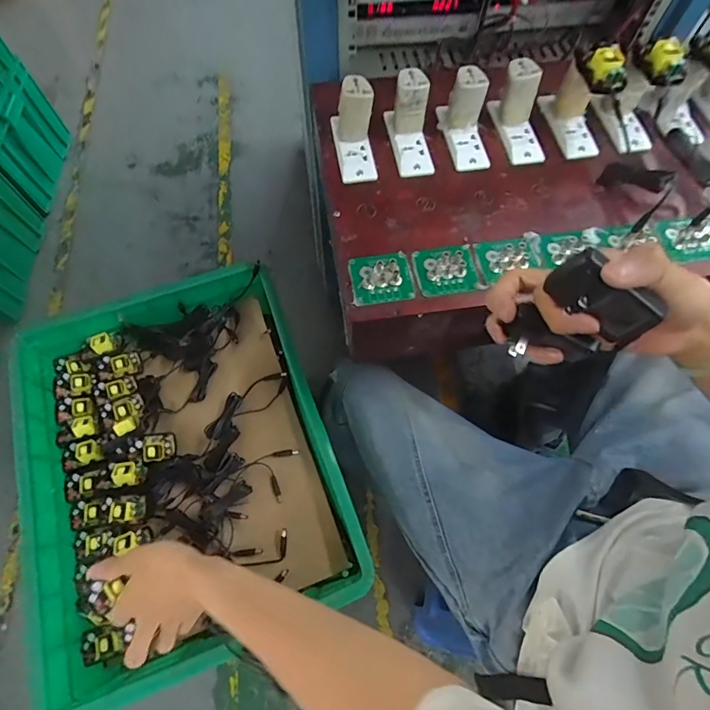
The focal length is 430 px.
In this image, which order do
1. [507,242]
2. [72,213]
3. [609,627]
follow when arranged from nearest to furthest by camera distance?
1. [609,627]
2. [507,242]
3. [72,213]

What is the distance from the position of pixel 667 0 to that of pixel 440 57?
1.084ft

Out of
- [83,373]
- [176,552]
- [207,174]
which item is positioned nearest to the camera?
[176,552]

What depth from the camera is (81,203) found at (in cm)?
150.0

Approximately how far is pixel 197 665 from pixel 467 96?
0.771 meters

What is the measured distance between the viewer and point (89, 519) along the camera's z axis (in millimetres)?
617

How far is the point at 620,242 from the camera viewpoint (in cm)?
49.3

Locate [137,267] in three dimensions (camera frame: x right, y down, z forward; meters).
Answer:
(-0.713, -0.288, 1.405)

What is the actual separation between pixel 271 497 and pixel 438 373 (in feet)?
2.188

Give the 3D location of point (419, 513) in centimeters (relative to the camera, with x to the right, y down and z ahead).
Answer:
(8.6, 21.0, 56.8)

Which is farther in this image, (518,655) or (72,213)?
(72,213)

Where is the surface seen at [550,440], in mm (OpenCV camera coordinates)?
(484, 212, 1059)

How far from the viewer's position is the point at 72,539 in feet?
2.006

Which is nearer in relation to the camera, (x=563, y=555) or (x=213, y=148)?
(x=563, y=555)

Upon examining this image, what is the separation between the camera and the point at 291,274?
1478 millimetres

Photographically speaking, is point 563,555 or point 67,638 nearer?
point 563,555

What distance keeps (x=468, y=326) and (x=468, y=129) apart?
271mm

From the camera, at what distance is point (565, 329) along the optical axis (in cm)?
29.9

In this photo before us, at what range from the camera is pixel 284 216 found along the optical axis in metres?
1.406

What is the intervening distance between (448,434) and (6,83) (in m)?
1.690

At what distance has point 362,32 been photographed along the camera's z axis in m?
0.697

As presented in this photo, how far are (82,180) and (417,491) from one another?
5.365ft

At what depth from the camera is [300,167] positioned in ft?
4.534
